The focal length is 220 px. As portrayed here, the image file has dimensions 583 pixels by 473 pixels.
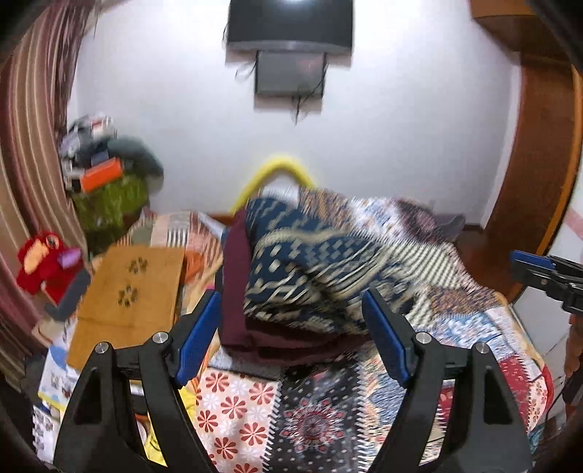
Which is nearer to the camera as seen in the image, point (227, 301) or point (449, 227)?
point (227, 301)

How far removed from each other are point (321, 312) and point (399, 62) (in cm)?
156.5

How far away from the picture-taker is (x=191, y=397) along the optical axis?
280 millimetres

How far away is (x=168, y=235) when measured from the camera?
858 millimetres

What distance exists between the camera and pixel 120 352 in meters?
0.063

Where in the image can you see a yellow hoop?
(275,167)

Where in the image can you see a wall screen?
[291, 22]

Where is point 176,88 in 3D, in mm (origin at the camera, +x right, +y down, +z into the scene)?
(-731, -920, 1042)

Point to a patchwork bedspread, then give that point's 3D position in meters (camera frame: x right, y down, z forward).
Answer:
(310, 418), at (0.028, 0.300, 0.273)

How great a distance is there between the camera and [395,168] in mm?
1459

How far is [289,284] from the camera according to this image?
0.231 metres

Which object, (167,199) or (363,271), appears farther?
(167,199)

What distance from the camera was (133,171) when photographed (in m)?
1.159

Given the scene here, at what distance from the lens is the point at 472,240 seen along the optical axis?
1669 mm

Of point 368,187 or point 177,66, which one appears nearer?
point 177,66

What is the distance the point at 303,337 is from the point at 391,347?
0.679ft

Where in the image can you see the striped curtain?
(28, 145)

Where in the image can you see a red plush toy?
(43, 265)

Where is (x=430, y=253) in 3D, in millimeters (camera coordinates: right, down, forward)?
(492, 68, 696)

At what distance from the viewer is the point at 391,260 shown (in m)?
0.331

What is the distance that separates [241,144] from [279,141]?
9.46 inches

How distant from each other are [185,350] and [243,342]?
0.201 metres
